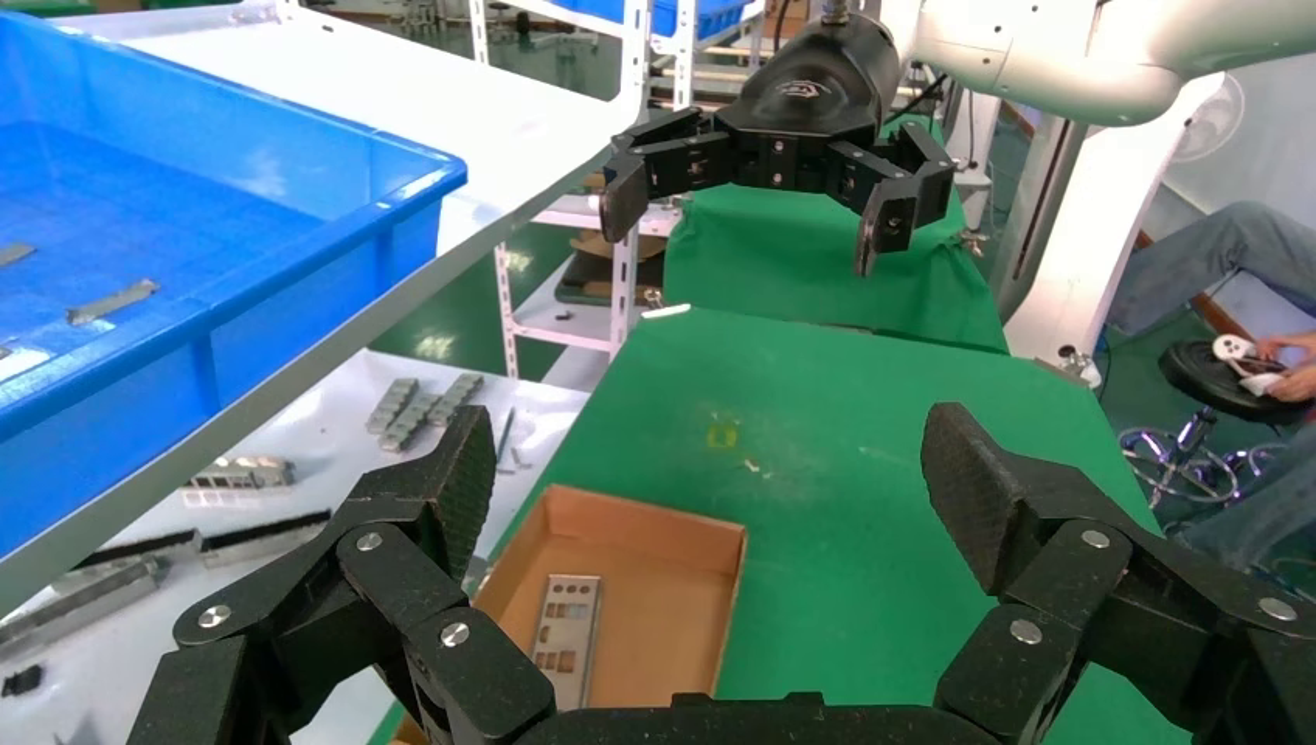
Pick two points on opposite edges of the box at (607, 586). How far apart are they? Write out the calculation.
Physical span ~ 14.2 cm
Edge pixels: (589, 673), (627, 500)
Apparent span = sqrt((627 - 589)**2 + (673 - 500)**2) = 177 px
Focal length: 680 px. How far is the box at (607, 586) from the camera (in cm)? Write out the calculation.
Distance = focal length * physical span / apparent span = 680 * 14.2 / 177 = 54.6 cm
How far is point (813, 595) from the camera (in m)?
0.571
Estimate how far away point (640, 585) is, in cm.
57.0
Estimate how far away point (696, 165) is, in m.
0.318
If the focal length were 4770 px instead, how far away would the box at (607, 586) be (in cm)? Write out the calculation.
Distance = focal length * physical span / apparent span = 4770 * 14.2 / 177 = 382.7 cm
